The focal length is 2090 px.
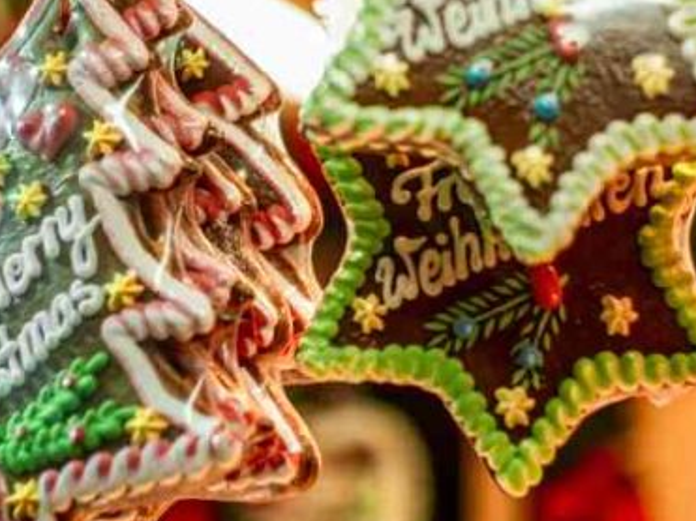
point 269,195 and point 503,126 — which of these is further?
point 269,195

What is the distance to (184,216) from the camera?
52.0 inches

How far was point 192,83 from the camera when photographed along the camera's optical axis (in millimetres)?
1427

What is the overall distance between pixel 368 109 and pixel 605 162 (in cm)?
14

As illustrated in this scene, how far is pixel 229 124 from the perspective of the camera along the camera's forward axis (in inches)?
56.1

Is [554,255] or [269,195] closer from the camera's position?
[554,255]

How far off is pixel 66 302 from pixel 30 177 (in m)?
0.09

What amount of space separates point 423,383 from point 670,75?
267 mm

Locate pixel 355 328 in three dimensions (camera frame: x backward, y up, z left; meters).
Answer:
(-1.32, -0.04, 0.00)

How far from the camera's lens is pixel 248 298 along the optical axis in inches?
52.8

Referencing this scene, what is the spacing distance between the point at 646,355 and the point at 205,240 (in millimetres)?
287

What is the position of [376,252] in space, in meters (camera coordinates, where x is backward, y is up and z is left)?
(-1.33, 0.01, -0.02)

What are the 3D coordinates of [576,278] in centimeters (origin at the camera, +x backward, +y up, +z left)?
(-131, -1, -14)

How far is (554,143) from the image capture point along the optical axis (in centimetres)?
118

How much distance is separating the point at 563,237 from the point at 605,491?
2.57 m

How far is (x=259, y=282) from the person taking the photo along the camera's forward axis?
55.0 inches

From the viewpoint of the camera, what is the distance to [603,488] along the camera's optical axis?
368cm

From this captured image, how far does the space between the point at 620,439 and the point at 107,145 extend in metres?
2.53

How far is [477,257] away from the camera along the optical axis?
132 cm

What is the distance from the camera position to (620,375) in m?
1.30
